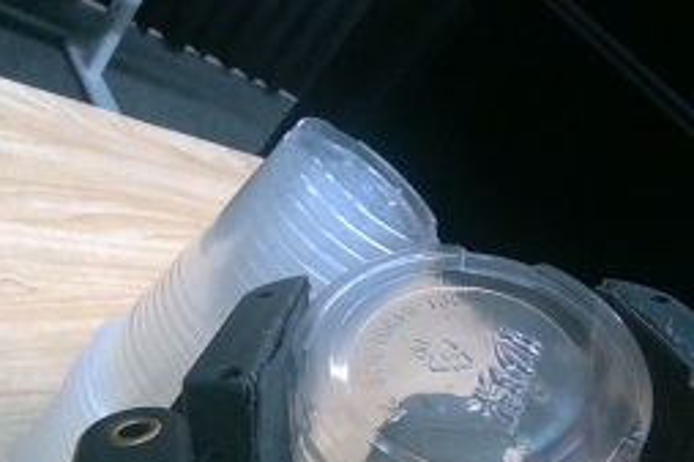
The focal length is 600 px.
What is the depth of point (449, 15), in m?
1.395
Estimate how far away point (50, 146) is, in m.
0.385
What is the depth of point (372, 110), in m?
1.516
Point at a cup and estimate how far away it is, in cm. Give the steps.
Pixel: (474, 408)
Edge pixels: (297, 438), (638, 451)
Size in pixels = sqrt((638 - 297)^2 + (451 - 438)^2) = 341 px
Actual size ≈ 4.5 cm
Depth = focal length * actual size / size in pixels = 600 * 4.5 / 341 = 7.9 cm
